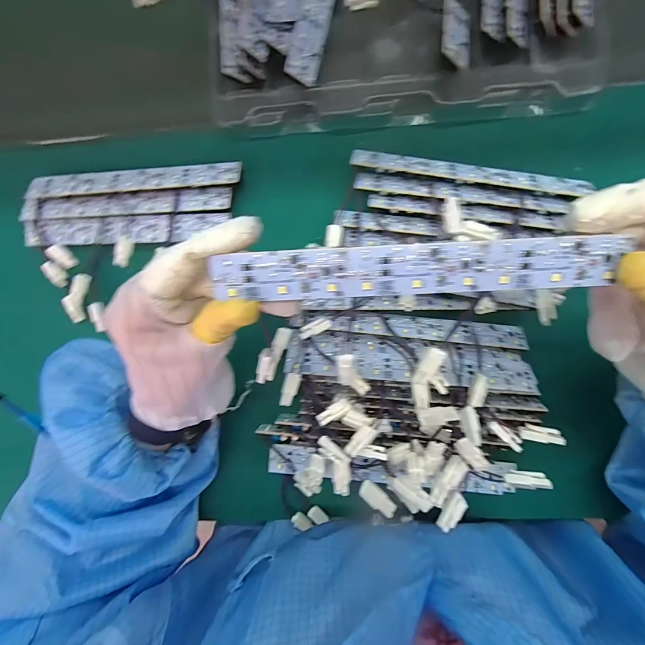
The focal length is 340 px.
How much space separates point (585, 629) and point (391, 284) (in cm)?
27.4

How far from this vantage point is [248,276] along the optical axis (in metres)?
0.159

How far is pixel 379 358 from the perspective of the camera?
0.900ft

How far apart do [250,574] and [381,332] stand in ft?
0.685

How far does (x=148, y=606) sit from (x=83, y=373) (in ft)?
0.533

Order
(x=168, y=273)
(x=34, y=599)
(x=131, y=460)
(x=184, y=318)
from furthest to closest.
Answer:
(x=34, y=599) → (x=131, y=460) → (x=184, y=318) → (x=168, y=273)

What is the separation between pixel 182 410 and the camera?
0.203 meters

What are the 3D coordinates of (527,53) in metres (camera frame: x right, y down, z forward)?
(0.166, -0.218, 0.273)

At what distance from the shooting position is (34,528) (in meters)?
0.243

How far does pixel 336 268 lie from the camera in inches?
6.17

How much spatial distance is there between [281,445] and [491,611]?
17.5 centimetres

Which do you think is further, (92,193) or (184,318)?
(92,193)

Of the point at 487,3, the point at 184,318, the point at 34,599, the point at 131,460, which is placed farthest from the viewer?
the point at 487,3

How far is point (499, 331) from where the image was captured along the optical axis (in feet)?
0.917

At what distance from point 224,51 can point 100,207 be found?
171 mm

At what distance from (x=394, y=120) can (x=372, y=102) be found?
0.026 meters

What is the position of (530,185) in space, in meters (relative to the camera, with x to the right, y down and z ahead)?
(0.164, -0.108, 0.266)

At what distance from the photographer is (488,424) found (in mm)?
252

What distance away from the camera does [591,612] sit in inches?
9.35

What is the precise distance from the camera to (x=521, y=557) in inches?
10.50

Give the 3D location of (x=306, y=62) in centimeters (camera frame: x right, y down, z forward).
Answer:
(-1.3, -21.3, 27.6)

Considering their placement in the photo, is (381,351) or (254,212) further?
(254,212)

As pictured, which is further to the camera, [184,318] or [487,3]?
[487,3]
